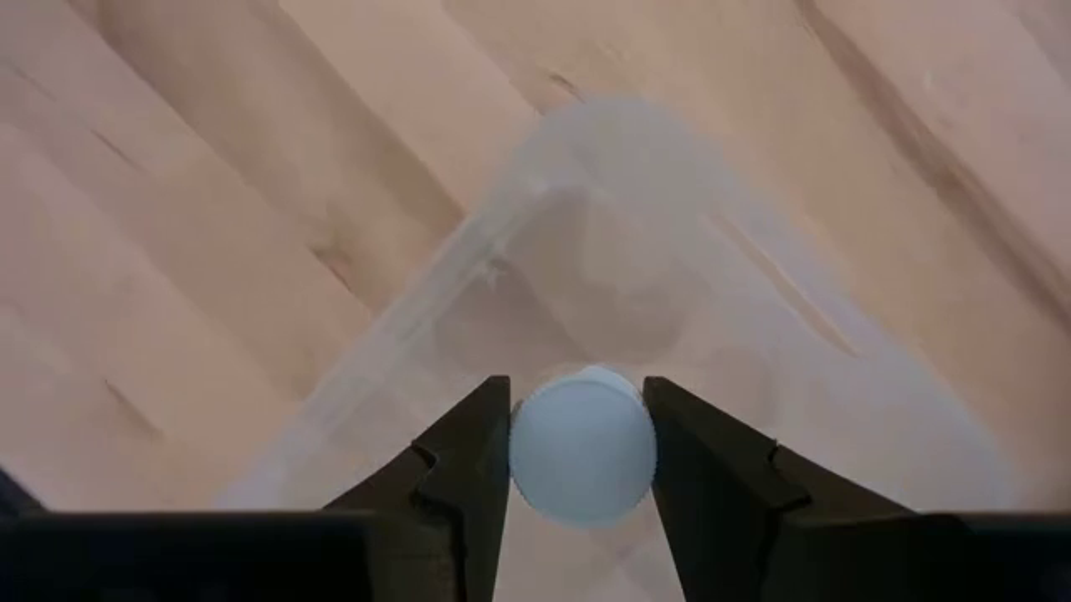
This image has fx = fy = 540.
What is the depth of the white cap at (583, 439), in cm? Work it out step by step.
Actual span: about 2.9 cm
Edge pixels: (583, 368), (583, 527)
Span in the image = 527 - 368 = 159 px
Distance from the camera = focal length * actual span / span in the image = 540 * 2.9 / 159 = 9.8 cm
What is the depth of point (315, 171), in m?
0.192
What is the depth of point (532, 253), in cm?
19.5
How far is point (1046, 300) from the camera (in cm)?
19.5
